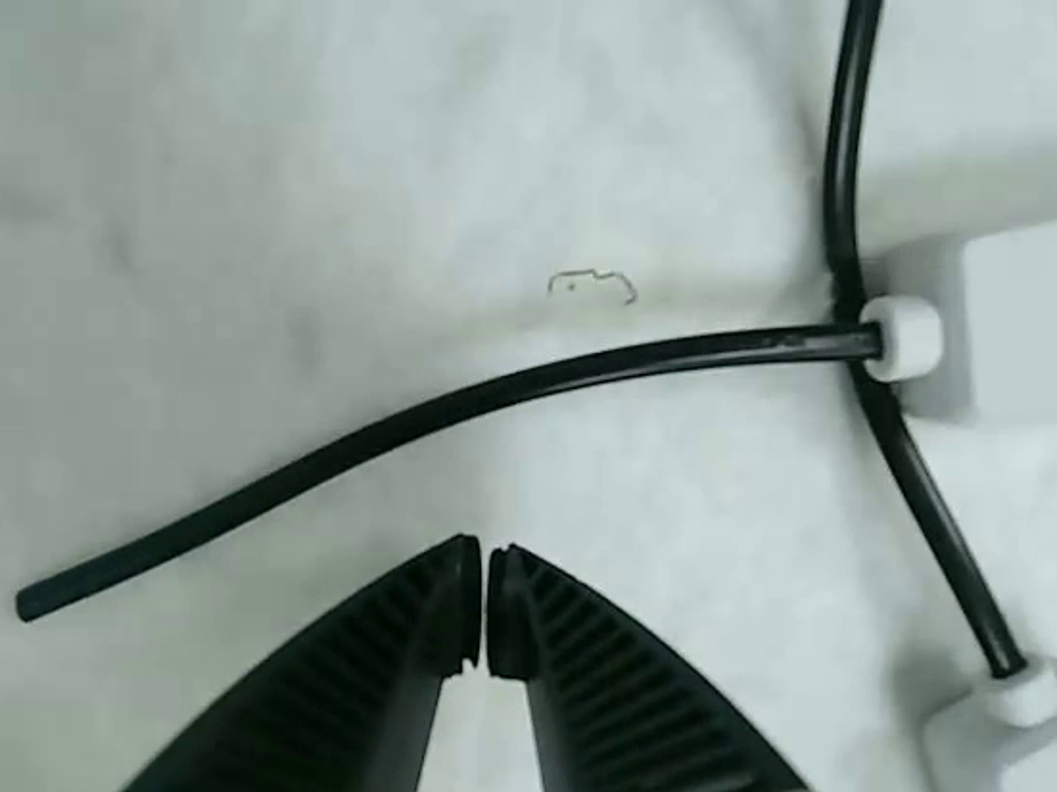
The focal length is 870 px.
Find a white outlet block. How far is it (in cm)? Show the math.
Position in the image: (1034, 336)
Endpoints: (1003, 232), (1024, 421)
Size in pixels = sqrt((1024 - 1003)**2 + (421 - 232)**2) = 190 px
Physical size ~ 2.6 cm
Distance from the camera = focal length * physical size / size in pixels = 870 * 2.6 / 190 = 11.9 cm
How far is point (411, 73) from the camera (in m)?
0.127
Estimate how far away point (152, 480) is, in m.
0.130
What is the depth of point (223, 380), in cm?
12.9
